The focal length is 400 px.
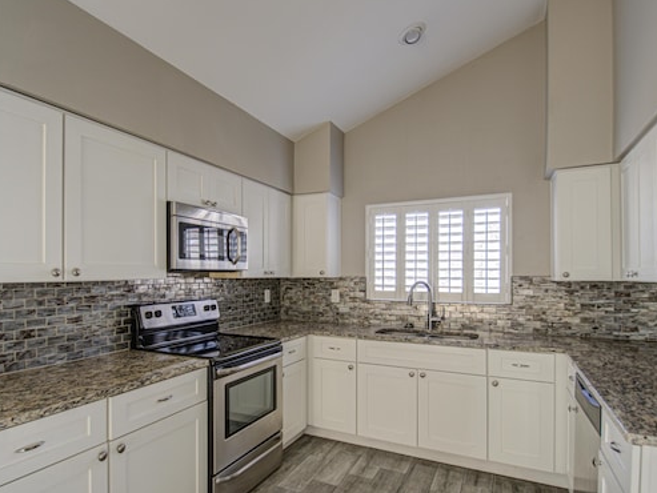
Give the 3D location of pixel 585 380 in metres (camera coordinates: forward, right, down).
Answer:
(2.01, 1.23, 0.65)

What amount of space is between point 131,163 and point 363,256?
7.40 ft

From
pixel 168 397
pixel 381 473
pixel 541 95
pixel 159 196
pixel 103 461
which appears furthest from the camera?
pixel 541 95

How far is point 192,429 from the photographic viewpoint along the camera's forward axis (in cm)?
208

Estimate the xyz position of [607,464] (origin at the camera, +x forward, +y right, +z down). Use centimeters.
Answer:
(160, 106, 84)

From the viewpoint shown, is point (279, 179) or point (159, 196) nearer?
point (159, 196)

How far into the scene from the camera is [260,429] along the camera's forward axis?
8.44 feet

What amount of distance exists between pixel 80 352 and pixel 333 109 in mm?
2650

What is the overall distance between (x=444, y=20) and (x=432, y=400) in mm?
2666

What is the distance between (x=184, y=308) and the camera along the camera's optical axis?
2767mm

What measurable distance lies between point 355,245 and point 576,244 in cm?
175

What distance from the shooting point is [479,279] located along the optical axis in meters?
3.37

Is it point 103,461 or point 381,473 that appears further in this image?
point 381,473

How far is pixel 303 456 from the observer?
9.79 ft

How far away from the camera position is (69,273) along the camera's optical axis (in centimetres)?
180

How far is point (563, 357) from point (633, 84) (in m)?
1.63

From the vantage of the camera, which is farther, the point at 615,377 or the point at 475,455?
the point at 475,455

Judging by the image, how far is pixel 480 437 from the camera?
2.82 m

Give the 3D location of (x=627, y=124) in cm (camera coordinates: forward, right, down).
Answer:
(245, 170, -70)

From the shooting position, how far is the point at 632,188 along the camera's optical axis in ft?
8.15

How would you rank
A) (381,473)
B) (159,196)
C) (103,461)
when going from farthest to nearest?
(381,473), (159,196), (103,461)

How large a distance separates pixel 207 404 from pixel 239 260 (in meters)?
1.06

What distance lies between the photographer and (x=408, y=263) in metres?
3.63
